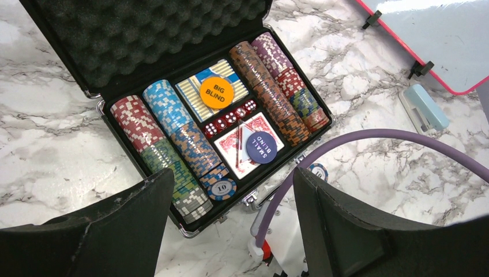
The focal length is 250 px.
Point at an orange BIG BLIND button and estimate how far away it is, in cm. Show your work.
Location: (216, 88)
Opposite edges: (199, 92), (233, 92)
Span in pixels = 233 - 199 = 34 px
True span ≈ 4.9 cm
Distance from the camera = focal length × true span / span in pixels = 250 × 4.9 / 34 = 36.0 cm
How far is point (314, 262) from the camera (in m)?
0.107
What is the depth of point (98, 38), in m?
0.257
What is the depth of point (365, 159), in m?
0.464
